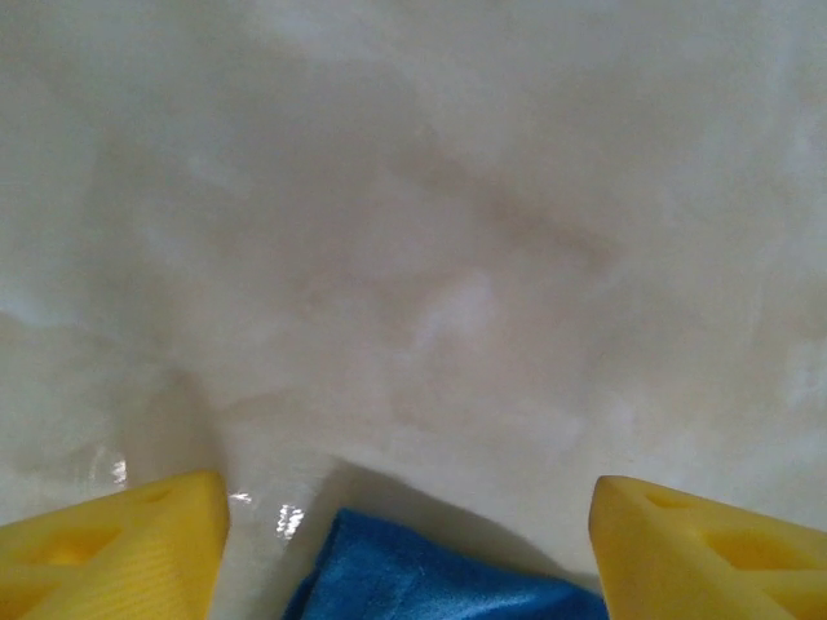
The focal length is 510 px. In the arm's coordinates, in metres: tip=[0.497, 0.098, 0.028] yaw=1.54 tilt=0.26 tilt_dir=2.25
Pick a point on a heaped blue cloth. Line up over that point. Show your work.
Heaped blue cloth: at (380, 571)
Going straight down, the gripper lands at: (399, 469)
Offset right in the picture ~ -0.006 m
Offset up in the picture ~ -0.016 m
Picture right, in the arm's axes = (cos(yaw), sin(yaw)) = (cos(1.54), sin(1.54)) = (0.031, 1.000)
Picture up, in the arm's axes = (-sin(yaw), cos(yaw)) = (-1.000, 0.031)
Move = offset right * picture right + offset up * picture up = -0.006 * (0.031, 1.000) + (-0.016) * (-1.000, 0.031) = (0.016, -0.006) m
Target = tip + move = (0.497, 0.098) + (0.016, -0.006) = (0.513, 0.092) m
Distance to move = sqrt(0.016**2 + (-0.006)**2) = 0.017 m
Already lined up (within 0.02 m)? 0.017 < 0.02, so yes
